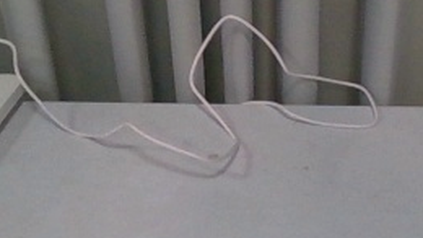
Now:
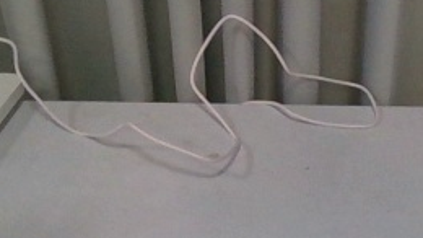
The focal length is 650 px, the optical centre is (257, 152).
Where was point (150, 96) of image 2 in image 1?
[149, 97]
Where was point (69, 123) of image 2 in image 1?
[68, 123]
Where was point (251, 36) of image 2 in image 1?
[250, 37]
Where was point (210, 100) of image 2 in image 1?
[209, 100]
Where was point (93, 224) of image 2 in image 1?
[92, 224]
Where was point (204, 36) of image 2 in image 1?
[203, 37]
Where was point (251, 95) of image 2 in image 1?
[250, 95]
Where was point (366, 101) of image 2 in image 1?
[365, 101]
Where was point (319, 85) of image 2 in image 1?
[318, 85]
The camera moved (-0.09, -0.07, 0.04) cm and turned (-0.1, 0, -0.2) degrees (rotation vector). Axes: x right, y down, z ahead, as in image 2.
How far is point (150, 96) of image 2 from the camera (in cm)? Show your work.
Match in image 1: (149, 97)
Lens distortion: small
With the camera's turn undone = (149, 97) rotated by (0.1, 0, 0.2) degrees = (149, 95)
Disparity in x = 149 - 150 = -1 px, too small to triangulate
Depth by eye ~ 65.8 cm
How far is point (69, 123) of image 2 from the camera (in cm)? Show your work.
Match in image 1: (68, 123)
Lens distortion: small
With the camera's turn undone = (68, 123) rotated by (0.1, 0, 0.2) degrees = (68, 121)
Disparity in y = 121 - 123 = -2 px, too small to triangulate
Depth by eye ~ 57.7 cm
